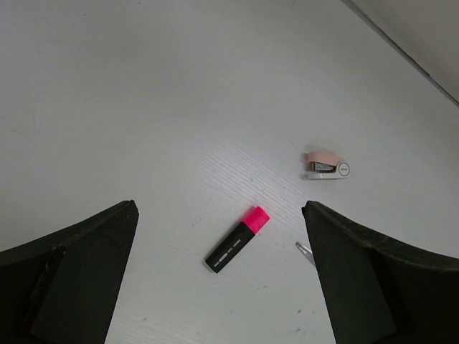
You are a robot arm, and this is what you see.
- the pink cap at (257, 218) lateral position vs fingertips: 0.041 meters to the right.
- the mini stapler left/right of gripper: Right.
- the pink cap at (257, 218) distance from viewpoint: 0.385 meters.
